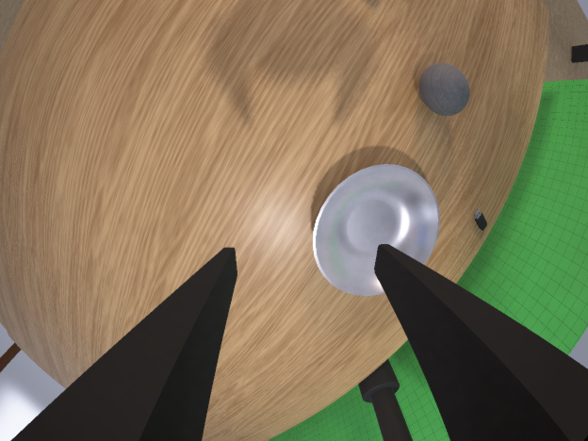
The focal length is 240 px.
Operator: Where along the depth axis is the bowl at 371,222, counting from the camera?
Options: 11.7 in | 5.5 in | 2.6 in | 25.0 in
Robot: 11.7 in
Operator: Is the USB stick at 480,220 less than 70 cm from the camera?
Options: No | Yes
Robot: Yes
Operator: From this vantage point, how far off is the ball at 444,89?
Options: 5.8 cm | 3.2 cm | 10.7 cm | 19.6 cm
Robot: 19.6 cm
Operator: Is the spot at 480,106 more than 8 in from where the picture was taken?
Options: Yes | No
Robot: Yes
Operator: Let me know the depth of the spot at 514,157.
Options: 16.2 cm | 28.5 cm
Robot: 28.5 cm
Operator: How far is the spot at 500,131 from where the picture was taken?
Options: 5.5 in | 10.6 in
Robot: 10.6 in
